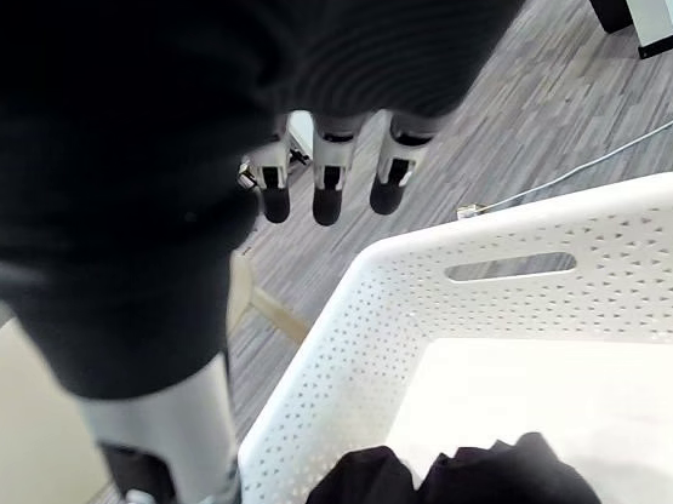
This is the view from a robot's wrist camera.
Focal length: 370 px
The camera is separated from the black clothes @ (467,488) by 199 millimeters.
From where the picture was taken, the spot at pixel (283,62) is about 56 millimeters away.
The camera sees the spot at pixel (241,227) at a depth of 60 millimeters.
